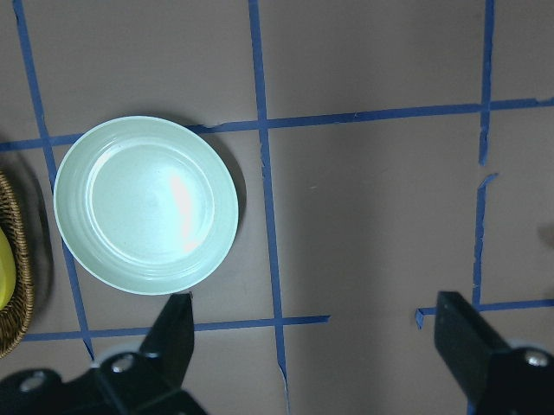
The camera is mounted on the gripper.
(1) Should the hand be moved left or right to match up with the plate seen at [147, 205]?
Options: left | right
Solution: left
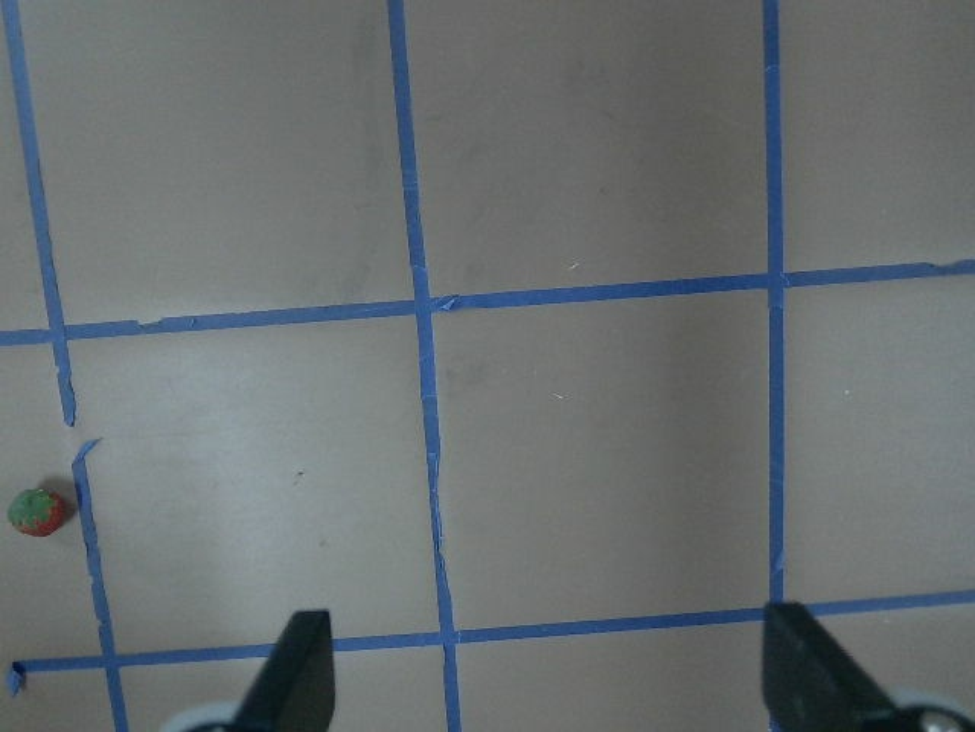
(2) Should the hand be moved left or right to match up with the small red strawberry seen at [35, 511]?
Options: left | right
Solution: left
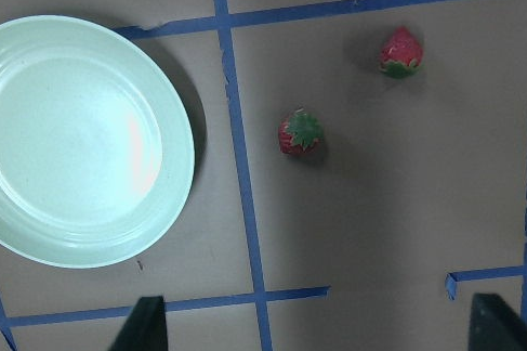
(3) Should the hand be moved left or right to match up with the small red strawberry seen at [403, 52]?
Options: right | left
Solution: right
